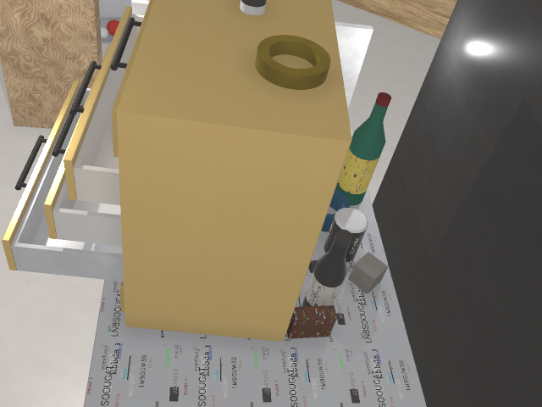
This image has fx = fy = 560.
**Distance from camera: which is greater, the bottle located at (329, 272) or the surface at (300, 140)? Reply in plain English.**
the bottle located at (329, 272)

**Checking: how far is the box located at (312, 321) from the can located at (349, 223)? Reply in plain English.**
Roughly 240 mm in a straight line.

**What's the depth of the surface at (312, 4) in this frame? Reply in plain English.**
That's 1005 mm.

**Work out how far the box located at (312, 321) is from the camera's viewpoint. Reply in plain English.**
Estimated at 1070 mm.

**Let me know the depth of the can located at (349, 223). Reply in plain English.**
It's roughly 1198 mm from the lens.

